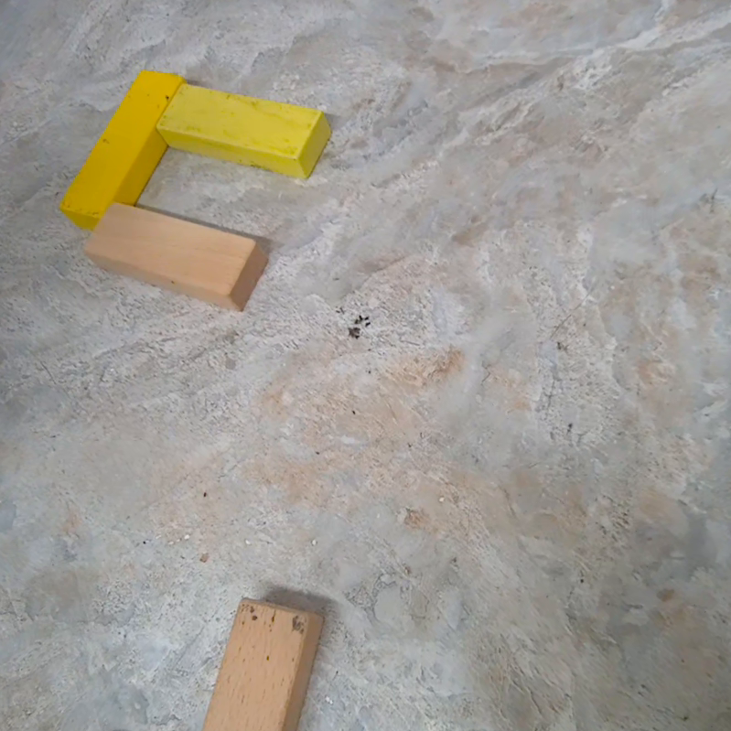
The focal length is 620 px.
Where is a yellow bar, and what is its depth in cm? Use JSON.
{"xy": [274, 136], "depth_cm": 30.6}
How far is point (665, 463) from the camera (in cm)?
22.6
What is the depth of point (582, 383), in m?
0.244
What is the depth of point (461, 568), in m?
0.228
